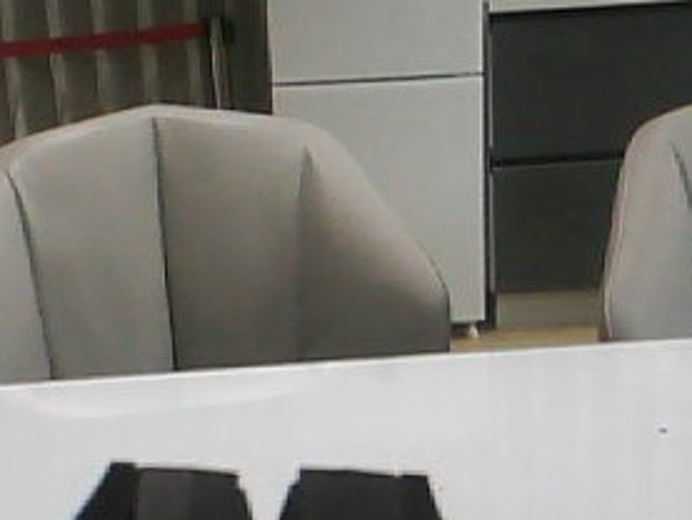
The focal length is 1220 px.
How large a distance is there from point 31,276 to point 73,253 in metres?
0.048

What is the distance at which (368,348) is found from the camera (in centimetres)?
115.5

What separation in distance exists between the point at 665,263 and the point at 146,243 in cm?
49.5

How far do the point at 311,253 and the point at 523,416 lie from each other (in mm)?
425

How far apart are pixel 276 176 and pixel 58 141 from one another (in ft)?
0.717

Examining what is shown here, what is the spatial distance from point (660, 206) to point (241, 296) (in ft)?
1.324

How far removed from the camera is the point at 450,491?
2.296ft

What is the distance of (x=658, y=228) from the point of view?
3.642 feet

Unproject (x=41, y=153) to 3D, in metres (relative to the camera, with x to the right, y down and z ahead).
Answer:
(-0.299, -0.104, 1.190)

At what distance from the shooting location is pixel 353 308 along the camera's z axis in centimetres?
116.5

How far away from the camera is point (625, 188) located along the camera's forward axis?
1.149 m

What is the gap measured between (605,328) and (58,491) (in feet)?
1.728

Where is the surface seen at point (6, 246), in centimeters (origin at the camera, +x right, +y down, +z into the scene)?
(-32.0, -1.3, 113.8)

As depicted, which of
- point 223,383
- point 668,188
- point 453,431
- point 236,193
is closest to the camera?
point 453,431

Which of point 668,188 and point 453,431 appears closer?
point 453,431

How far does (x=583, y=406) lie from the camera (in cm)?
82.7

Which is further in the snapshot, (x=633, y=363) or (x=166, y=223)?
(x=166, y=223)

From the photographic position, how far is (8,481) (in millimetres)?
730

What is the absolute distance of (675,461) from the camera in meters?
0.734

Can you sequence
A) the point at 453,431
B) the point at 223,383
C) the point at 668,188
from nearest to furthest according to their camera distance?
1. the point at 453,431
2. the point at 223,383
3. the point at 668,188

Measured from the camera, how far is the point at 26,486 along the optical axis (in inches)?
28.55

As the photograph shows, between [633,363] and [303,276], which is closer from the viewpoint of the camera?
[633,363]

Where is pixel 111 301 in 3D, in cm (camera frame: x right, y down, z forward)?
(-23.2, 4.1, 119.5)
